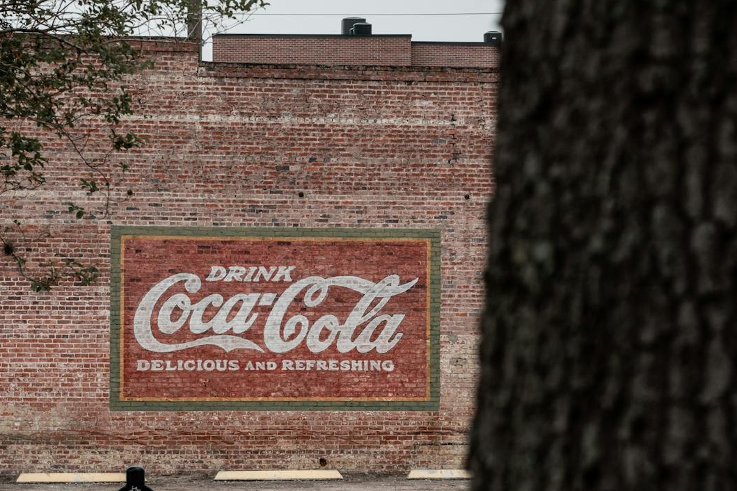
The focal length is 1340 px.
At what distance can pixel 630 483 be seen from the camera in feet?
5.93

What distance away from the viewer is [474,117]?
895 inches

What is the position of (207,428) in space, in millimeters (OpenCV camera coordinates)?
(-2645, 2994, 21752)

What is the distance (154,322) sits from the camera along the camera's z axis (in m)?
21.6

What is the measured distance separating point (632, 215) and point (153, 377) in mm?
20231

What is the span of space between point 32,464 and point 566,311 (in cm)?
2044

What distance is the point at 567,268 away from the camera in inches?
73.5

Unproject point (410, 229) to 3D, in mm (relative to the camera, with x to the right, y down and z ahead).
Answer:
(691, -258, 22410)

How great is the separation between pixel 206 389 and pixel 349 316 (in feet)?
8.70

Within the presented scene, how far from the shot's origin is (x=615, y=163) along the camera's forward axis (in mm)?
1852

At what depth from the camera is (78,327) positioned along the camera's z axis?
21415 millimetres

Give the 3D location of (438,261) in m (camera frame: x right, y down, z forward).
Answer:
(1.16, 0.27, 22.51)

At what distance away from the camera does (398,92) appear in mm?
22537

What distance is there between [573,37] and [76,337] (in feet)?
66.2

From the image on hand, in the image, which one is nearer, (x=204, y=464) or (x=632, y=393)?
(x=632, y=393)

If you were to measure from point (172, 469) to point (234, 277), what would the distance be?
331cm

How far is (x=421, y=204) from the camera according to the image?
2247 centimetres

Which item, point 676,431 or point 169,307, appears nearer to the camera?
point 676,431

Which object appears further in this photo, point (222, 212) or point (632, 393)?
point (222, 212)

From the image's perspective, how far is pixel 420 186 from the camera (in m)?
22.5

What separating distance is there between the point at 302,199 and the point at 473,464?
20.1m
